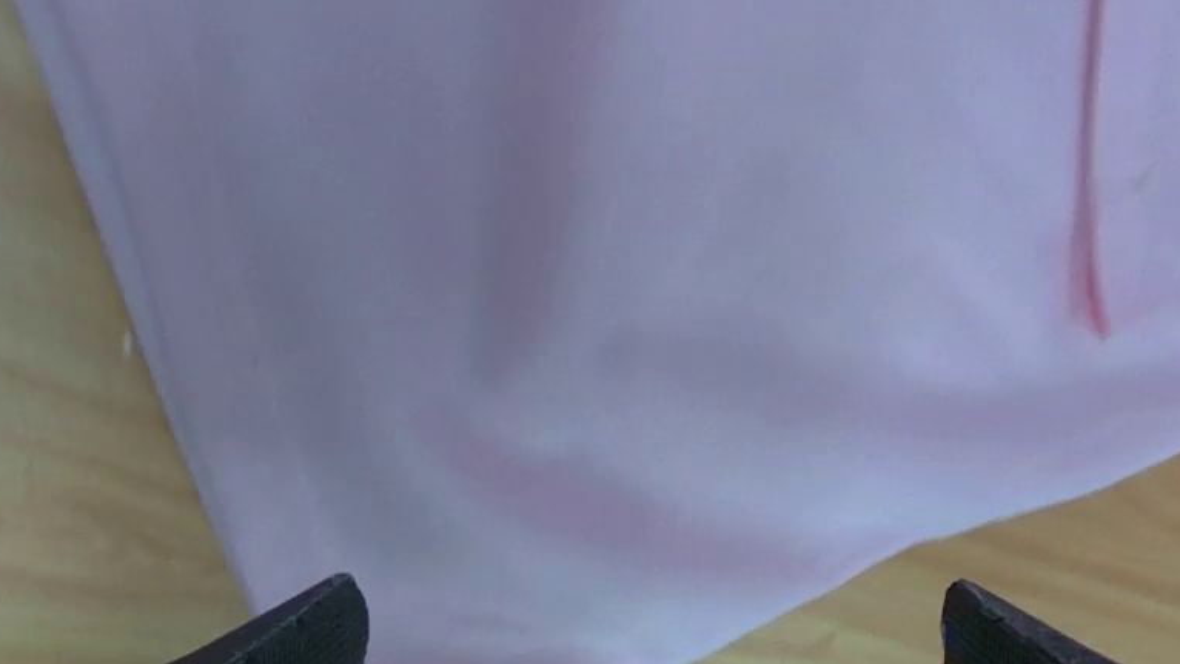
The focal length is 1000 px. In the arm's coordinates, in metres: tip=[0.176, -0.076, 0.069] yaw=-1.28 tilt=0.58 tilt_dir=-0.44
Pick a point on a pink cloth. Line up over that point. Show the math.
Pink cloth: pixel (700, 248)
Where the gripper would land: (529, 431)
Gap right in the picture ≈ 0.036 m
Gap up in the picture ≈ 0.034 m
Picture right, in the arm's axes = (cos(yaw), sin(yaw)) = (cos(-1.28), sin(-1.28)) = (0.287, -0.958)
Picture up, in the arm's axes = (-sin(yaw), cos(yaw)) = (0.958, 0.287)
Move = gap right × picture right + gap up × picture up = 0.036 × (0.287, -0.958) + 0.034 × (0.958, 0.287) = (0.043, -0.025) m
Goal = tip + move = (0.176, -0.076) + (0.043, -0.025) = (0.219, -0.101) m
Distance to move = √(0.043² + (-0.025)²) = 0.050 m
Already lined up (within 0.02 m)? 0.050 ≥ 0.02, so no
